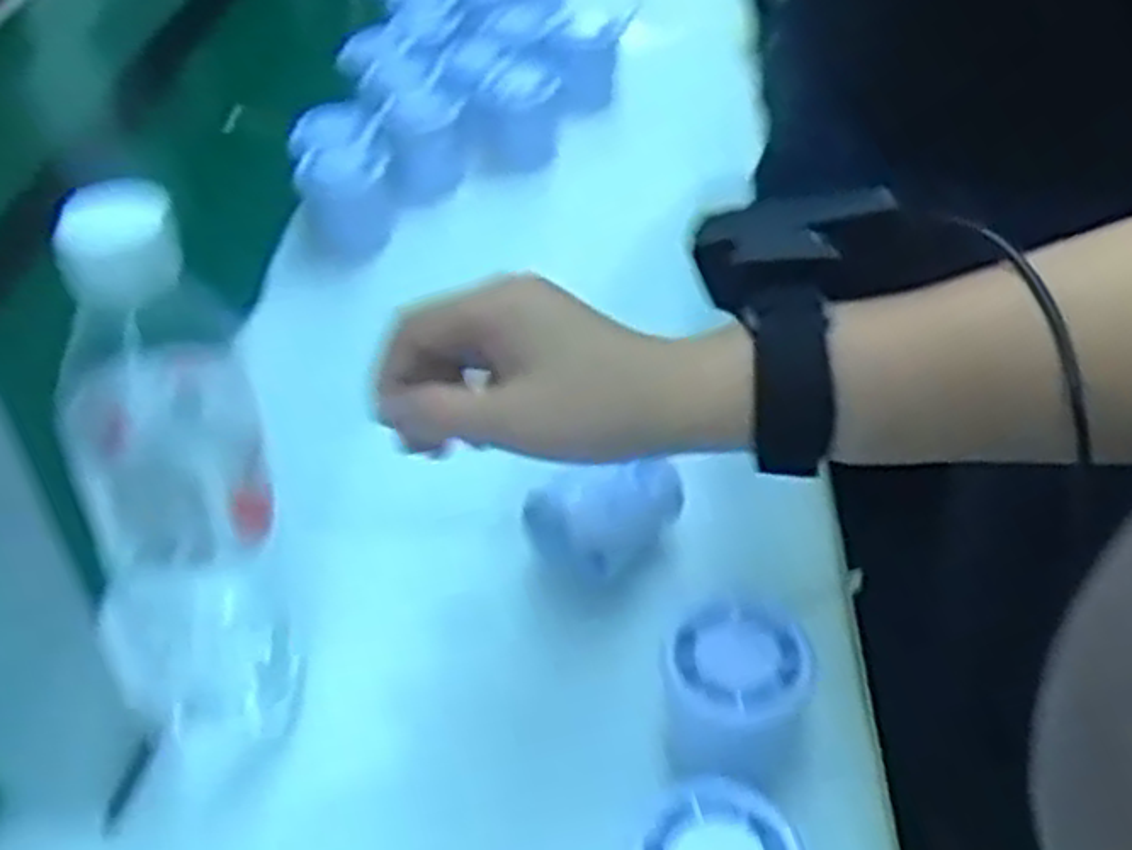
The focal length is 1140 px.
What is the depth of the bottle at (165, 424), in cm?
41.2
